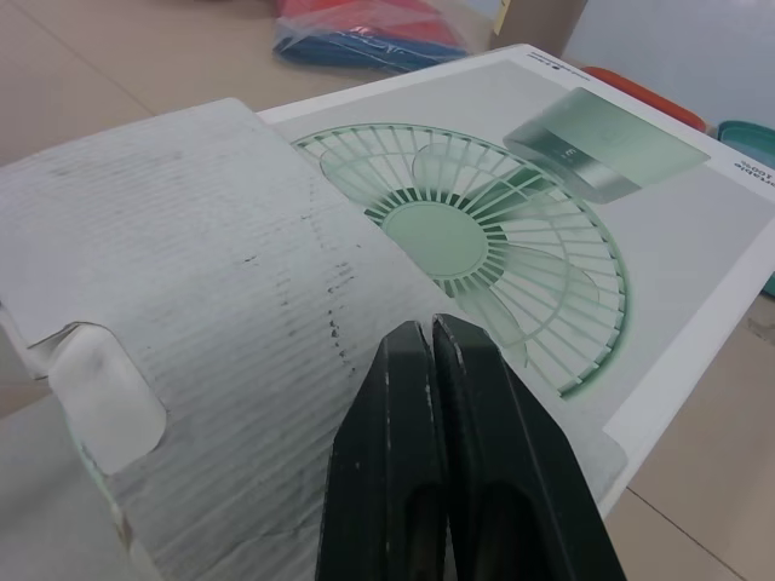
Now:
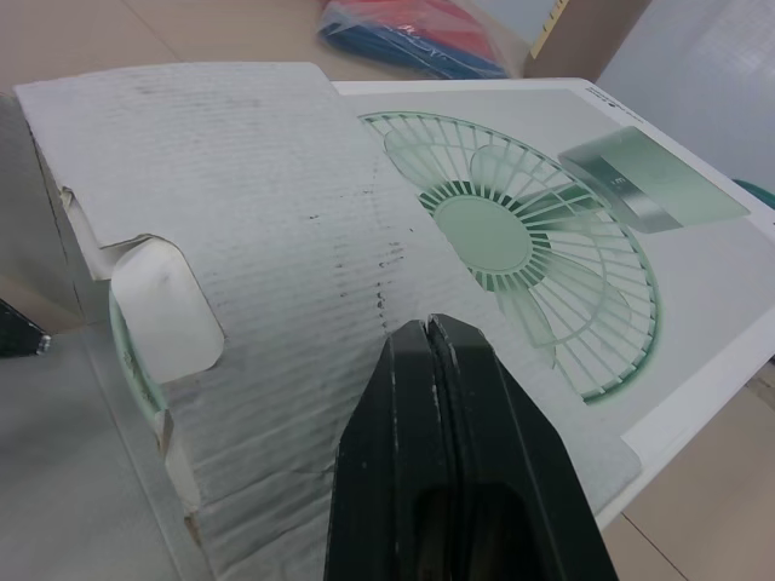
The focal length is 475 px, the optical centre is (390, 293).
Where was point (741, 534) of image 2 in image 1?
[763, 493]
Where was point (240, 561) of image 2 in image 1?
out of view
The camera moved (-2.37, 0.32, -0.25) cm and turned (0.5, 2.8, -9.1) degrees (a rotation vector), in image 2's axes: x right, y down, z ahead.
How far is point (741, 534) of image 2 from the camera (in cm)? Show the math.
In image 1: (763, 493)
Lens distortion: small
With the camera's turn undone = (763, 493) rotated by (-0.5, -2.8, 9.1) degrees = (693, 544)
Parallax in x = 693 - 741 = -48 px
Pixels from centre = 693 - 390 = 303 px
Depth = (focal length * move right - pixels from centre * move ahead) / parallax = (475 * (-2.37) - 303 * (-0.25)) / (-48) = (-1125.75 - (-75.75)) / (-48) = -1050 / (-48) = 21.9 cm
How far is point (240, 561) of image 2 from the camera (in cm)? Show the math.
In image 1: out of view, so can't triangulate
Depth by eye: about 7.8 cm
